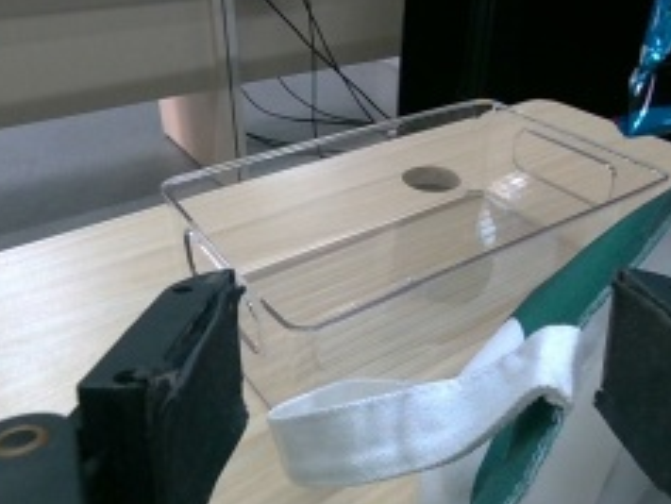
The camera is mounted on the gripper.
camera to the tray @ (414, 219) distance pls
In mm, please. Just the number. 459
Say which is more distant from the camera: pixel (564, 89) or pixel (655, 106). pixel (564, 89)
Does pixel (38, 276) appear closer to the camera than pixel (358, 335) in this picture? no
Does pixel (75, 284) sit beyond the 600 mm mark from the camera? no
So how far away from us is pixel (106, 134) in this picture? In mm, please. Just the number. 2081
How far back from the lens is pixel (598, 502)? In mm, please. Just the number. 235
